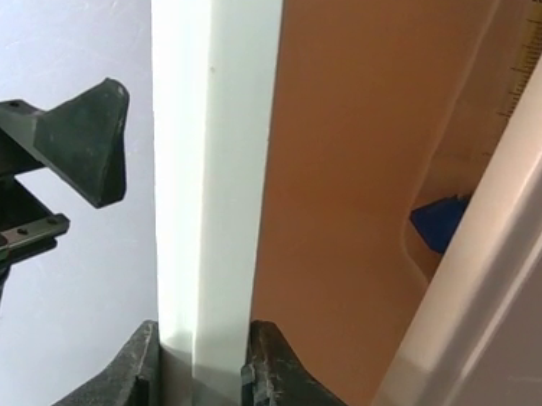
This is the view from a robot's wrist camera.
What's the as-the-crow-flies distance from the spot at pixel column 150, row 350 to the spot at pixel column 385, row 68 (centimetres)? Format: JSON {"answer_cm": 23.0}
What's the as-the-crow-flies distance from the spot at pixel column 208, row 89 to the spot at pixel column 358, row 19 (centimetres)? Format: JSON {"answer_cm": 22.9}
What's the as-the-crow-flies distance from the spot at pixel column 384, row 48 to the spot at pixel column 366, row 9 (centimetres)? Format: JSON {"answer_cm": 2.1}
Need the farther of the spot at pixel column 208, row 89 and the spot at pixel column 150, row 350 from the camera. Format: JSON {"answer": "spot at pixel column 150, row 350"}
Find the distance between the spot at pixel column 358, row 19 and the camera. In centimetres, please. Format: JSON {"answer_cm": 29.8}
